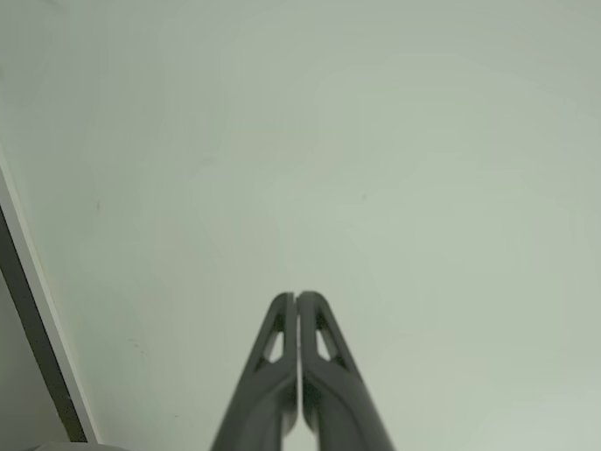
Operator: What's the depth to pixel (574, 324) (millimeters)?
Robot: Somewhere near 746 mm.
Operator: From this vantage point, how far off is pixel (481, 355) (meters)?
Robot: Close to 0.774 m.
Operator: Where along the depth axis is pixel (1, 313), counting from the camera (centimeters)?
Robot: Estimated at 69.5 cm.
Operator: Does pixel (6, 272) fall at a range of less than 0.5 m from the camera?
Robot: No.
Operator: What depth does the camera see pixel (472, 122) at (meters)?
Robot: 0.609 m, roughly.
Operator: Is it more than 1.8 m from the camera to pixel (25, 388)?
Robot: No.
